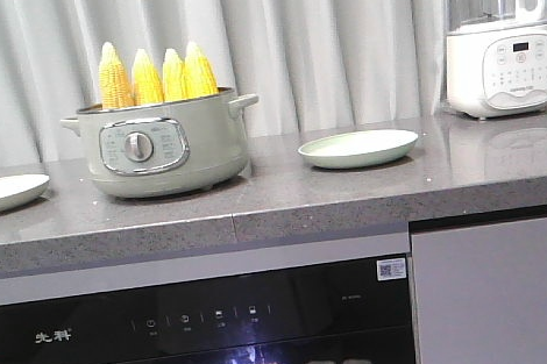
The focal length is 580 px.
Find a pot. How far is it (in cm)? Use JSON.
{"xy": [172, 147], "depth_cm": 80.9}
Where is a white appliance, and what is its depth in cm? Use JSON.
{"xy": [501, 40], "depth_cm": 108.8}
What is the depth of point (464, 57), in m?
1.144
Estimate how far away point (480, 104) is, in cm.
114.8
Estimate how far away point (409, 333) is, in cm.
83.3
